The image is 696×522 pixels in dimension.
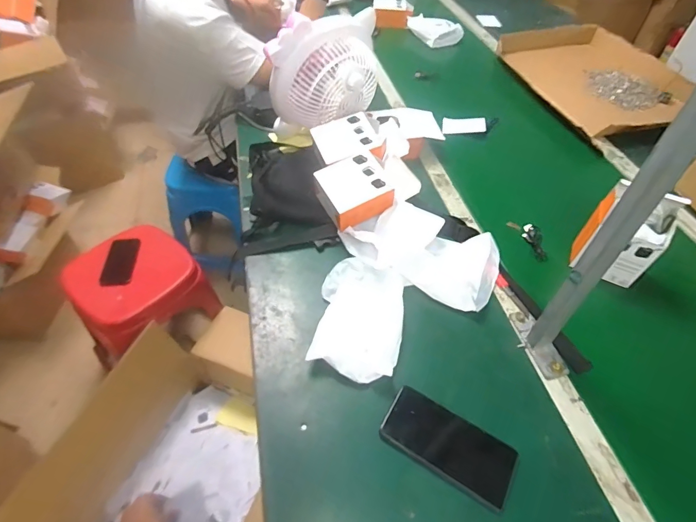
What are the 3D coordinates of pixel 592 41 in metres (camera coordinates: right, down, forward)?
(0.755, -0.677, 1.214)

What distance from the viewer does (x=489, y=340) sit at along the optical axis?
0.60 m

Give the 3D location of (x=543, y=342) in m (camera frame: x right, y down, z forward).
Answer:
(0.284, 0.117, 0.600)

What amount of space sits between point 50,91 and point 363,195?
3.981ft

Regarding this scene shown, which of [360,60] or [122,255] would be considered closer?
[360,60]

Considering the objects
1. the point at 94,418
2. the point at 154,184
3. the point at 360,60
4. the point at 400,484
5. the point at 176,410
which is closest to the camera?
the point at 400,484

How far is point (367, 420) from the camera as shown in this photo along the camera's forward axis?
54.0cm

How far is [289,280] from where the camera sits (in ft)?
2.21

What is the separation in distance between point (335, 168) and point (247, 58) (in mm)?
401

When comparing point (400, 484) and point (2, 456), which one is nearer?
point (400, 484)

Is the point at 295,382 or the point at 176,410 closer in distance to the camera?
the point at 295,382

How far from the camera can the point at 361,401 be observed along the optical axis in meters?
0.55

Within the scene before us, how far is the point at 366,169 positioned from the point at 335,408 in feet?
1.26

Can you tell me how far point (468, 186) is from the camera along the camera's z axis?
0.84 meters

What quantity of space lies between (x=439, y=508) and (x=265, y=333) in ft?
1.01

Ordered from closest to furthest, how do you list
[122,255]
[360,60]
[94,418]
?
[360,60] < [94,418] < [122,255]

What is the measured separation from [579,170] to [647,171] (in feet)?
1.70

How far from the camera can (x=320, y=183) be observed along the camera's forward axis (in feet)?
2.23

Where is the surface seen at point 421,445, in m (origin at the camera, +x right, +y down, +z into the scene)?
(0.091, 0.226, 0.521)

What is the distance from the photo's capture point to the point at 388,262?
665mm

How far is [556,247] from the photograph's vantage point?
0.72 meters

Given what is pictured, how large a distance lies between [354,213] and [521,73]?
2.477ft

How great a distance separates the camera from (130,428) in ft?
3.11
